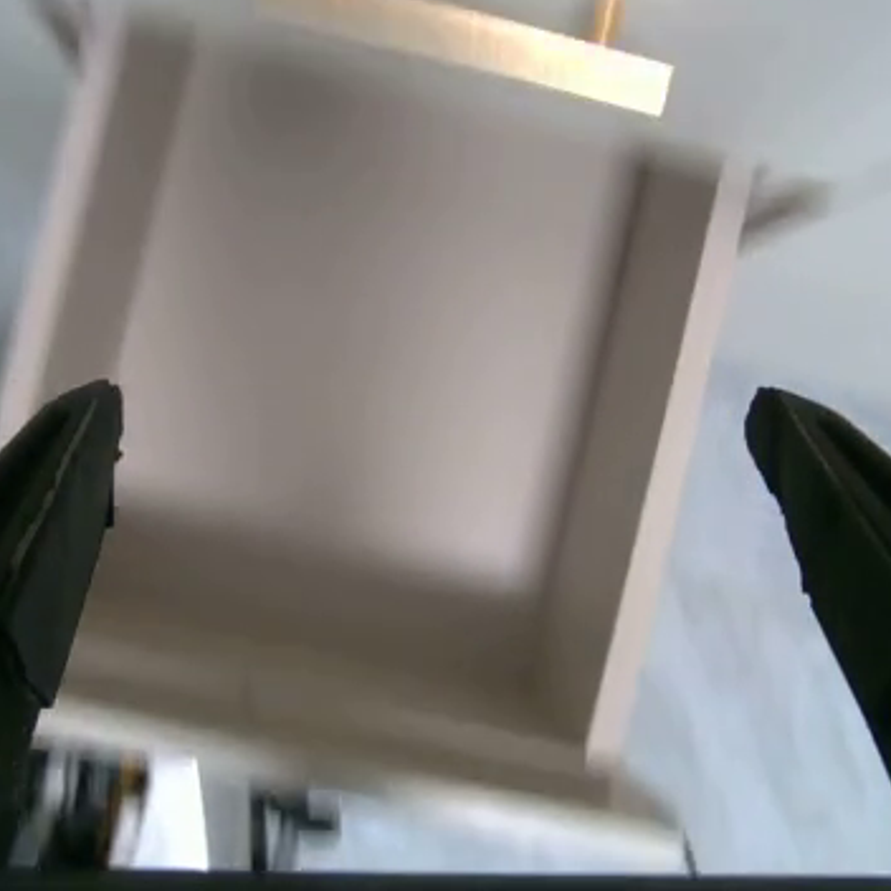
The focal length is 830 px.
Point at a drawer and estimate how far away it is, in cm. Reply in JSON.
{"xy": [386, 256], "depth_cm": 58.1}
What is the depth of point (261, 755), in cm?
40.0
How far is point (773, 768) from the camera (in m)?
1.000
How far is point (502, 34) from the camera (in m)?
0.312
